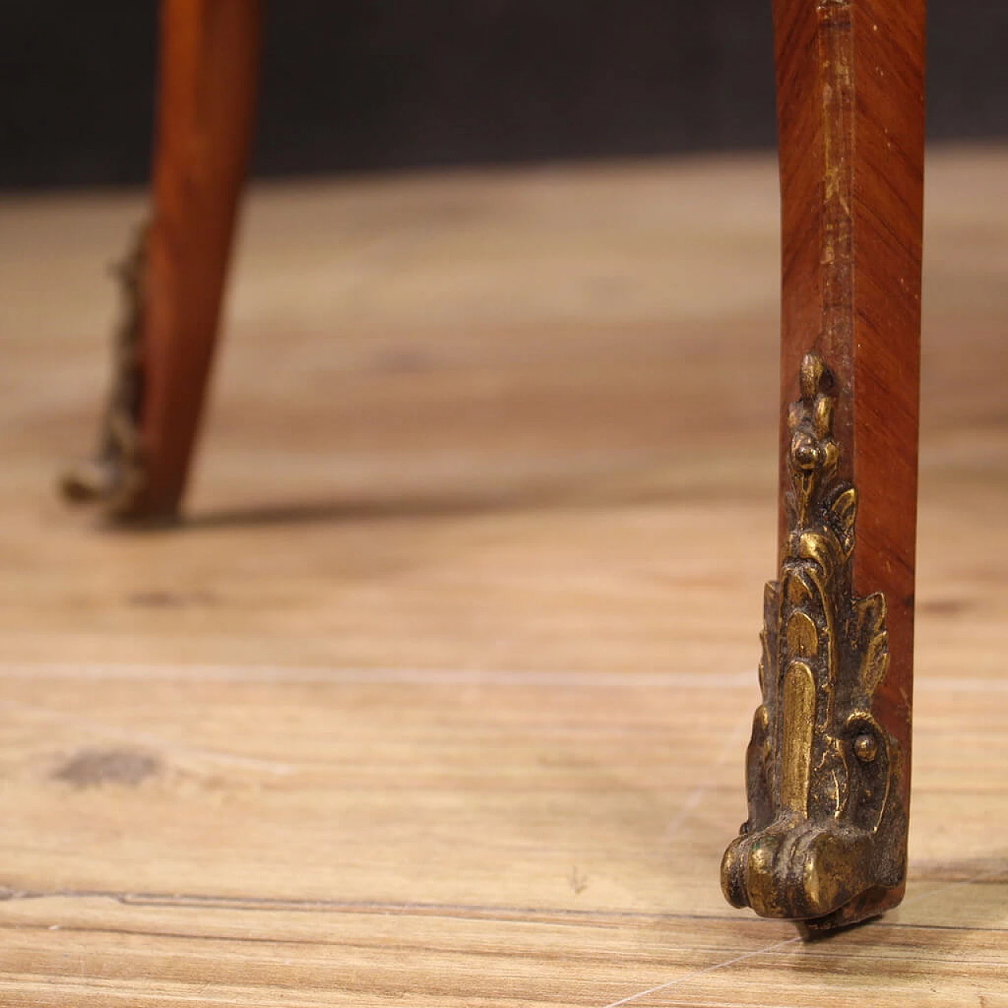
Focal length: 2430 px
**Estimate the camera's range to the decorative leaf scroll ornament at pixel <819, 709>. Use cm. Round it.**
roughly 48 centimeters

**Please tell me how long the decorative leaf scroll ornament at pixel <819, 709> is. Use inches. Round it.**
roughly 4 inches

